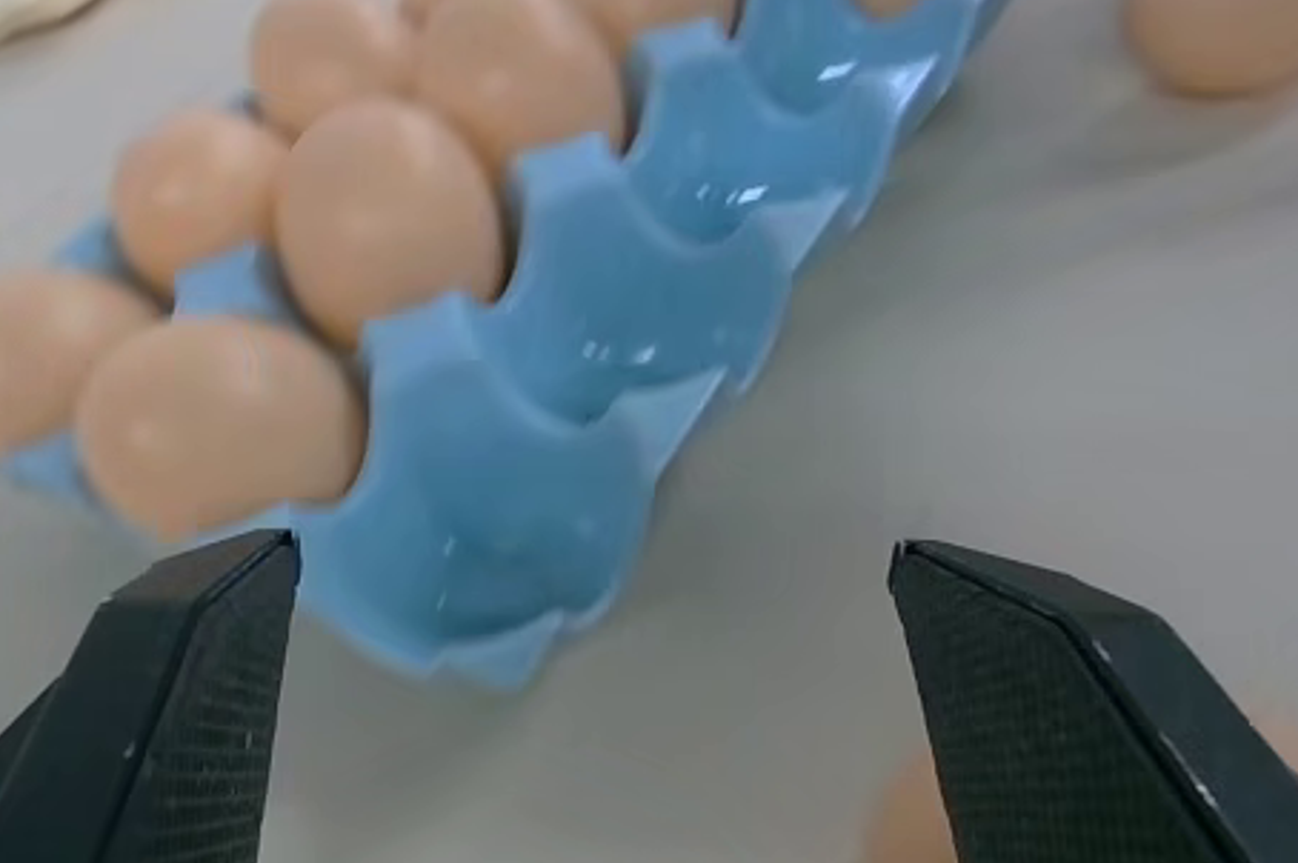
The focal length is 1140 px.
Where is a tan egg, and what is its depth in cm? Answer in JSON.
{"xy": [12, 347], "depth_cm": 20.0}
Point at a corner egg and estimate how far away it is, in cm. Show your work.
Position in the image: (195, 184)
Endpoints: (117, 236), (280, 142)
Span in pixels = sqrt((280 - 117)^2 + (236 - 142)^2) = 188 px
Physical span ≈ 3.7 cm
Distance from the camera = focal length * physical span / span in pixels = 1140 * 3.7 / 188 = 22.4 cm
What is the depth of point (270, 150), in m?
0.221
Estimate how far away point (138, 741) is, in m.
0.066
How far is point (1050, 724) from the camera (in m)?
0.075
